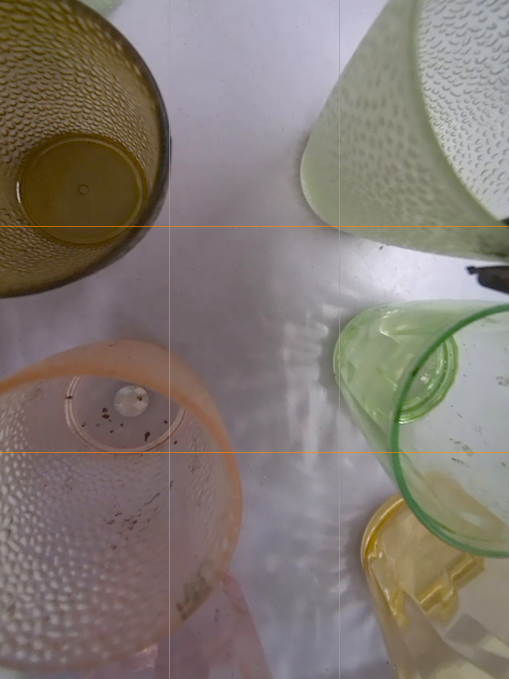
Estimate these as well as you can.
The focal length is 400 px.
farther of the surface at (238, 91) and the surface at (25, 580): The surface at (238, 91)
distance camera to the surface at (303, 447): 19.8 centimetres
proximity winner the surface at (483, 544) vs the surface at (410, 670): The surface at (483, 544)
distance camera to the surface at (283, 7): 15.0 centimetres
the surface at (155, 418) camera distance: 18.0 centimetres
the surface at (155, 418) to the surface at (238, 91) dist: 14.5 centimetres
